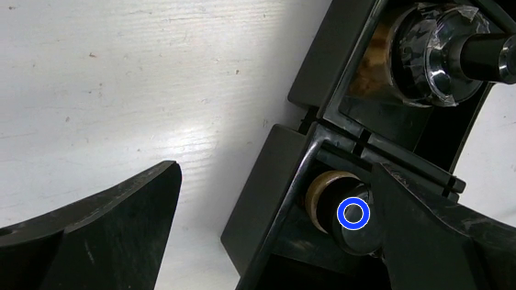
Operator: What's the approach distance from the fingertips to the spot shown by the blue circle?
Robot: Approx. 0.7 cm.
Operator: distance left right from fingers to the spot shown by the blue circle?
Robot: 4.1 cm right.
